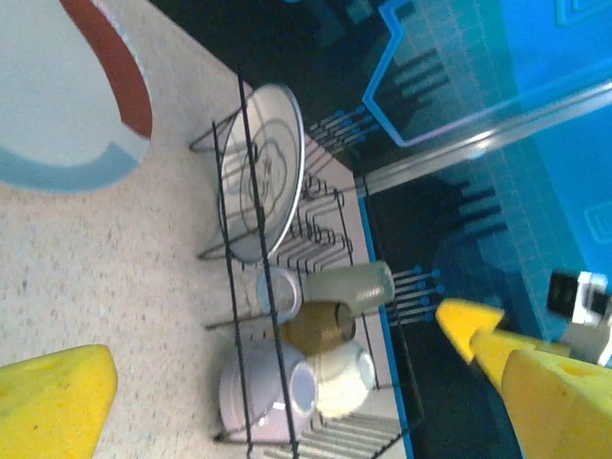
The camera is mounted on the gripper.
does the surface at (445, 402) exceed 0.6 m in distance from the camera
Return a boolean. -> True
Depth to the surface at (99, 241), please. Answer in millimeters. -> 350
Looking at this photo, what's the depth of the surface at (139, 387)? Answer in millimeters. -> 341
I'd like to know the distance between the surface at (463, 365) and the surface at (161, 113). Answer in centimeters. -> 74.5
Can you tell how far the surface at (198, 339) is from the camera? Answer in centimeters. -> 41.4
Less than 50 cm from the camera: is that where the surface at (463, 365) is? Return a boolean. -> False
